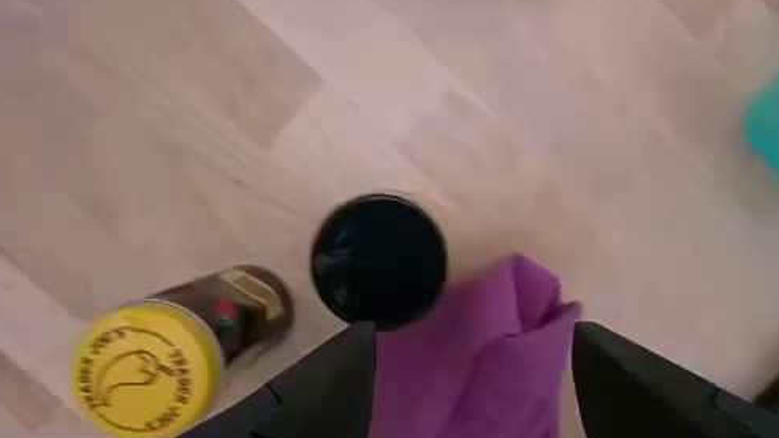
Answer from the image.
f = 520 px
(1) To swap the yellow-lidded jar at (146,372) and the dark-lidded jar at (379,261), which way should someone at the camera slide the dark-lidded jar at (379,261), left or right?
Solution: Left.
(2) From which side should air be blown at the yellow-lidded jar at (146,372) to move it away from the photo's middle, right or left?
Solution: Right.
